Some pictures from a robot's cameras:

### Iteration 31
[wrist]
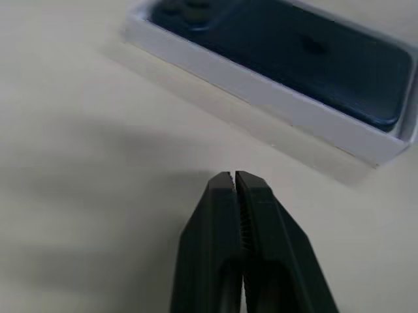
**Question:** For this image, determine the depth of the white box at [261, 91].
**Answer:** 148 mm.

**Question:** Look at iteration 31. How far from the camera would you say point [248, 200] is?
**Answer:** 71 mm.


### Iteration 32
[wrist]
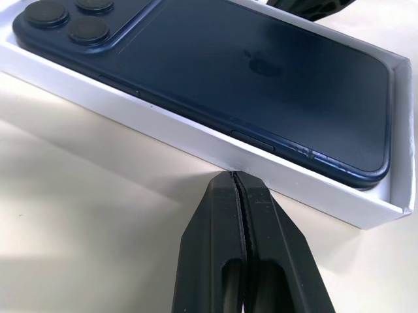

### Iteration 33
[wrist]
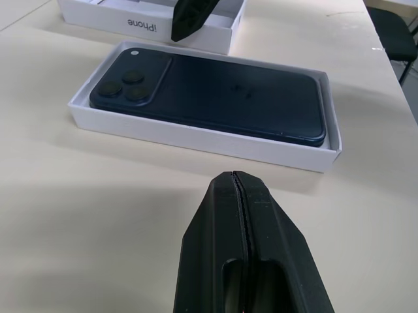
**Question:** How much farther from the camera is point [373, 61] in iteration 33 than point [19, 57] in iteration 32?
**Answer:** 186 mm.

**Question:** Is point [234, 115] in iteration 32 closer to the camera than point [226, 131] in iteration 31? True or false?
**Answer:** True.

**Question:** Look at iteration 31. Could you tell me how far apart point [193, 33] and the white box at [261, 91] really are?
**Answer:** 56 mm.

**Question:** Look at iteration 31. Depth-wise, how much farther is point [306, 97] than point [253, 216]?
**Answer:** 73 mm.

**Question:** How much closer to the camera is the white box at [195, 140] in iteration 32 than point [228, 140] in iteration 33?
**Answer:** 66 mm.

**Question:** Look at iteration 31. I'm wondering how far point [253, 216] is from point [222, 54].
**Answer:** 113 mm.

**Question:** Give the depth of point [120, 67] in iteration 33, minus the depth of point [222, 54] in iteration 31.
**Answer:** 32 mm.

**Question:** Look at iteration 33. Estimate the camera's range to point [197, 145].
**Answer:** 169 mm.

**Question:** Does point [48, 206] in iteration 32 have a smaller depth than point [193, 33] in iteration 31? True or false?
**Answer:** True.

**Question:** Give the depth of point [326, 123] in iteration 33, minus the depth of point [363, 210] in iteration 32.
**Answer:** 92 mm.

